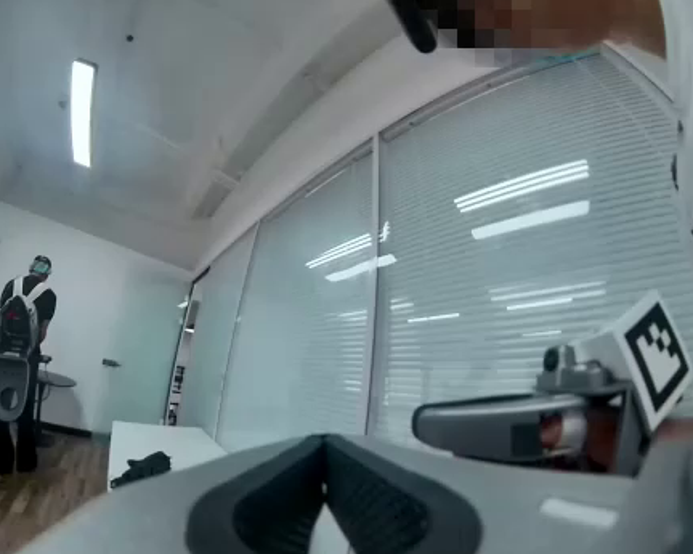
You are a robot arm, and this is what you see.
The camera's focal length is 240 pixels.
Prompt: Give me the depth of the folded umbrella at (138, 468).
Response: 47.3 cm

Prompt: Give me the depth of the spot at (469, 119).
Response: 87.0 cm

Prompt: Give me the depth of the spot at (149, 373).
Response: 224.3 cm

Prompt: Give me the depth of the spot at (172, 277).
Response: 282.6 cm

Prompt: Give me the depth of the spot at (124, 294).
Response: 227.7 cm

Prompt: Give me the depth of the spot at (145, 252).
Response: 262.2 cm

